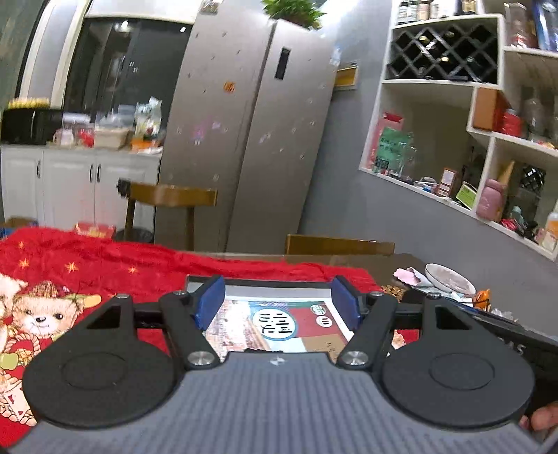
the depth at the point at (173, 263)? No need to be exact.
about 0.5 m
the depth at the point at (160, 94)? No need to be exact.
about 1.8 m
the depth at the point at (477, 240)? No need to be exact.
about 0.8 m
the depth at the point at (172, 161)? No need to be exact.
about 1.3 m
